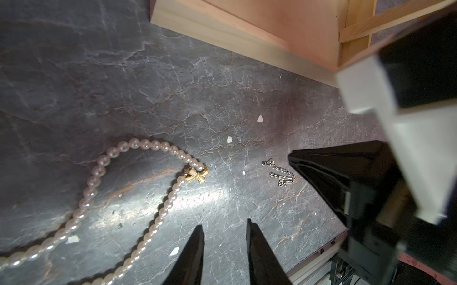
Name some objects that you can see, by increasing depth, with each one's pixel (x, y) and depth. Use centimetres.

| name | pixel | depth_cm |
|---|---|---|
| pearl necklace | [197, 171] | 15.5 |
| wooden box | [312, 39] | 22.4 |

